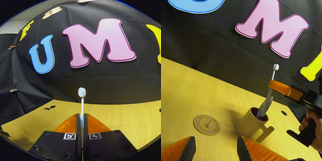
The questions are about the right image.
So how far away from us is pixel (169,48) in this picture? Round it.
54 cm.
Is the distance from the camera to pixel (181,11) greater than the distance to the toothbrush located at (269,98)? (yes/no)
Yes.
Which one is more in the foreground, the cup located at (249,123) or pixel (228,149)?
Pixel (228,149).
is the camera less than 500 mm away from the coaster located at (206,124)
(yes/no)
Yes.
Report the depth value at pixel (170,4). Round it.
39 cm.
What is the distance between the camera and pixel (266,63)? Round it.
66 cm.
